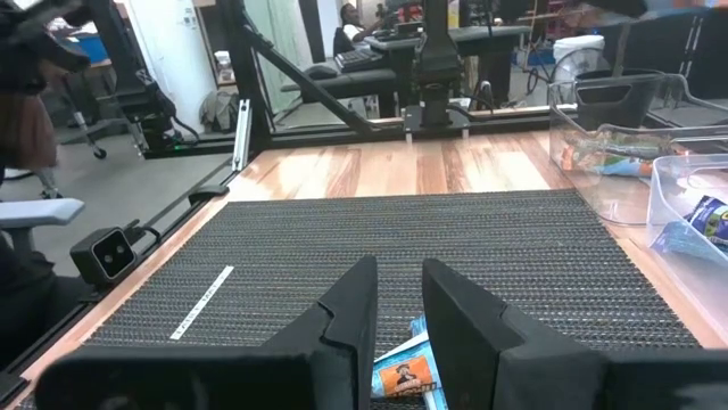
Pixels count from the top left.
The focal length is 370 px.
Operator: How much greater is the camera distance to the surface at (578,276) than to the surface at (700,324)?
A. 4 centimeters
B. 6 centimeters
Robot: B.
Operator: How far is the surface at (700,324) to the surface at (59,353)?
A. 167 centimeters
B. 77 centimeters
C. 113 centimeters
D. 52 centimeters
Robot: D.
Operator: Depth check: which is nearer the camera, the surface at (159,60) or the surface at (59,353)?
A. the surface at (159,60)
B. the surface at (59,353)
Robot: B.
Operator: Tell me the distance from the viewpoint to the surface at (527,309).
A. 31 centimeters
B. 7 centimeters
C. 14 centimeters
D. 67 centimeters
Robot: A.
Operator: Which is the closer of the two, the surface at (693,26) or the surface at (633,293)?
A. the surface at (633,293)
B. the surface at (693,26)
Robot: A.
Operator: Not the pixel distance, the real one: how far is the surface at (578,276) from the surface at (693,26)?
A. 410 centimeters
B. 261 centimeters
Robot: A.
